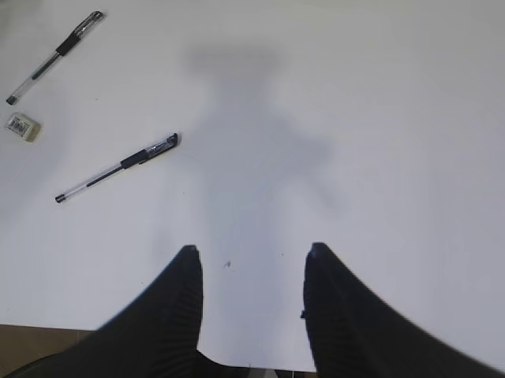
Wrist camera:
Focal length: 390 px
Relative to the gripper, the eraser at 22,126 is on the left.
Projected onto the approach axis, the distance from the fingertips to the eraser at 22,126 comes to 33 cm.
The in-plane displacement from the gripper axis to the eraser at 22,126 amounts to 25 cm to the left and 6 cm down.
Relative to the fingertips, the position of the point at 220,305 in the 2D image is lower.
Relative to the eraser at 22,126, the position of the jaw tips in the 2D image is lower.
